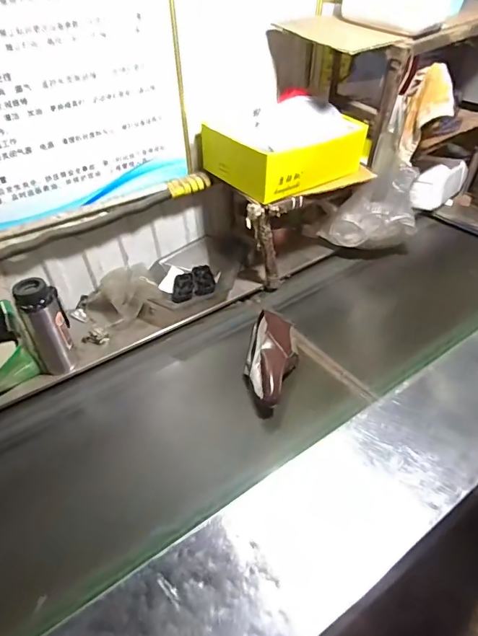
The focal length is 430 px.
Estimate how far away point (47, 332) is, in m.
0.962
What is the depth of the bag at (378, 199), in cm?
121.0
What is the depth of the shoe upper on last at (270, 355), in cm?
98.8
